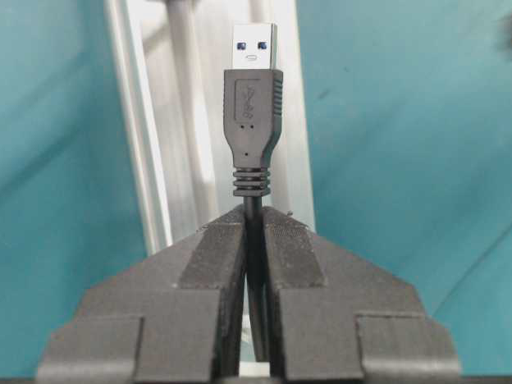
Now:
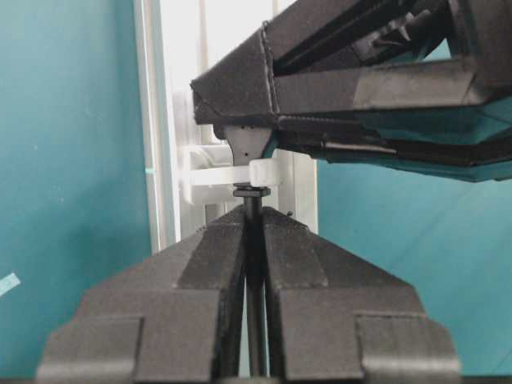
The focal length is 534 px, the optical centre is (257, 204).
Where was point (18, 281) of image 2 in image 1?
out of view
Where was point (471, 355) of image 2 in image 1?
[479, 215]
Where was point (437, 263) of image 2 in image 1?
[438, 111]
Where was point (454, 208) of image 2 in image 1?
[454, 51]
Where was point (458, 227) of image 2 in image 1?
[459, 72]
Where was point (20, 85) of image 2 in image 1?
out of view
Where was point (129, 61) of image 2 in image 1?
out of view
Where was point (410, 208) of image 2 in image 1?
[405, 47]
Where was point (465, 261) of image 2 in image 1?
[469, 111]
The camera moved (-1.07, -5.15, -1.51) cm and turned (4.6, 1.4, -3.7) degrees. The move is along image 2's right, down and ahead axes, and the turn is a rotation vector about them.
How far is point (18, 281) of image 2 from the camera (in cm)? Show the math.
Same point in image 1: out of view, so can't triangulate
Depth ≈ 18.2 cm
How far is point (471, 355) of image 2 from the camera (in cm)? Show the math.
Same point in image 1: (479, 215)
Lens distortion: small
With the camera's turn undone = (479, 215) rotated by (-4.6, -1.4, 3.7) degrees = (463, 272)
Parallax in y = 272 − 355 = -83 px
Pixels from centre = 272 − 204 = 68 px
Depth = (focal length × move down − pixels from centre × move ahead) ÷ parallax = (534 × (-5.15) − 68 × (-1.51)) ÷ (-83) = (-2750.1 − (-102.68)) ÷ (-83) = -2647.42 ÷ (-83) = 31.9 cm
